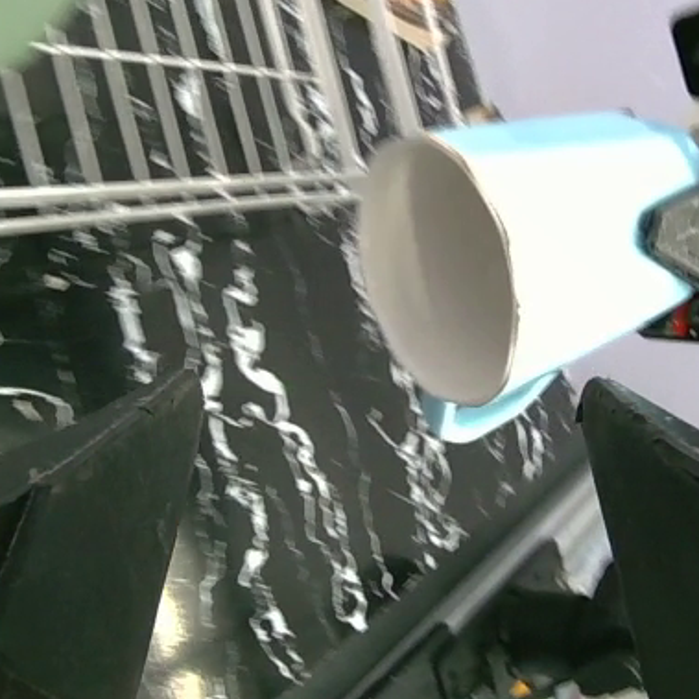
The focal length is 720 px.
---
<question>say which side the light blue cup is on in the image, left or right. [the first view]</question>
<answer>right</answer>
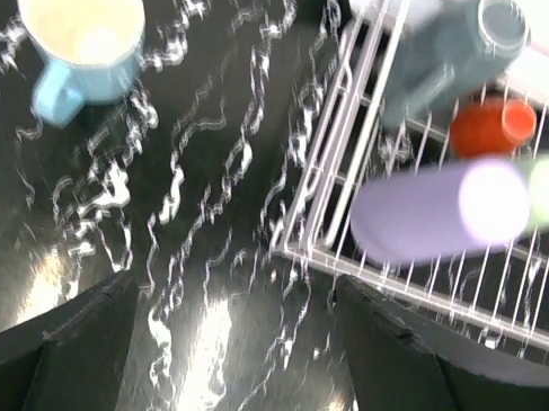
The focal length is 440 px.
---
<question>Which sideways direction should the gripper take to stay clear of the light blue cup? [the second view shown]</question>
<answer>right</answer>
